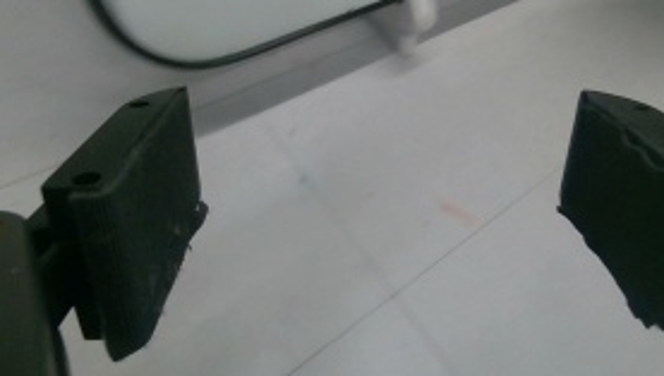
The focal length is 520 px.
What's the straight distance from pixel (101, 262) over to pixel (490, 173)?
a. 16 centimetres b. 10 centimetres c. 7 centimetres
a. 16 centimetres
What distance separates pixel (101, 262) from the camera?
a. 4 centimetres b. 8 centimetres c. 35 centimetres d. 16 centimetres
b. 8 centimetres
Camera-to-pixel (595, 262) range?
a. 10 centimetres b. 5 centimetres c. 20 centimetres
c. 20 centimetres
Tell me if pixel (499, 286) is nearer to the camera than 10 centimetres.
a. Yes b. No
b. No
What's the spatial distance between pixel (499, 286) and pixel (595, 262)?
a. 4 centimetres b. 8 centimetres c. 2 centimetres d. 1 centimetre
a. 4 centimetres
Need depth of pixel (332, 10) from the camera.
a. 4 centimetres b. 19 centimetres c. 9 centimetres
b. 19 centimetres
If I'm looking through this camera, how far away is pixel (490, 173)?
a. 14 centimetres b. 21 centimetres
b. 21 centimetres
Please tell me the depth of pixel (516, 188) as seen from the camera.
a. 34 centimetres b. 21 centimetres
b. 21 centimetres
